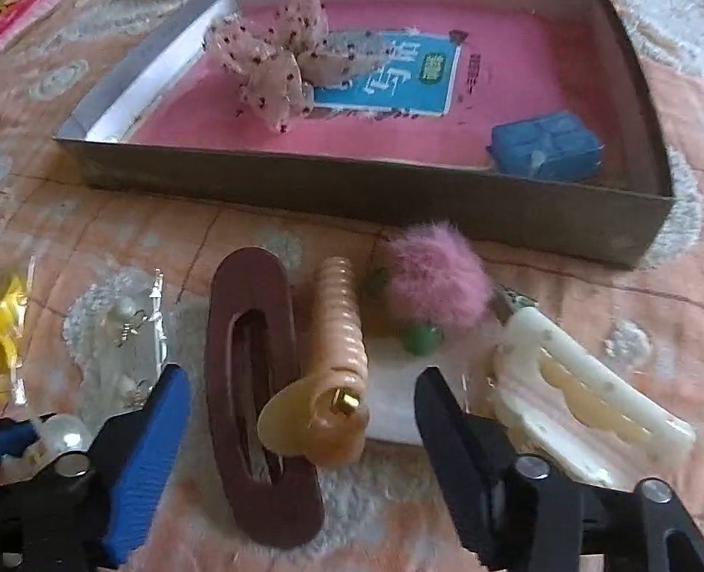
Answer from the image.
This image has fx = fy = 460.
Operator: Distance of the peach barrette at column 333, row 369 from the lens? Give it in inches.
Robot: The distance between the lens and the peach barrette at column 333, row 369 is 5.2 inches.
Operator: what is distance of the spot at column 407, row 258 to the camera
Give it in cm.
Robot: The camera sees the spot at column 407, row 258 at a depth of 14.8 centimetres.
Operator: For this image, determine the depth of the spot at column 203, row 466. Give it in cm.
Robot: Looking through the camera, the spot at column 203, row 466 is about 15.1 centimetres away.
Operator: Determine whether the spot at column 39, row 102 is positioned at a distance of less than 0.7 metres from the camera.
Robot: Yes
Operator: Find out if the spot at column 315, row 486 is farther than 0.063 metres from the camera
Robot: Yes
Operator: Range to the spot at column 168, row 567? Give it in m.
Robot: Looking through the camera, the spot at column 168, row 567 is about 0.132 metres away.
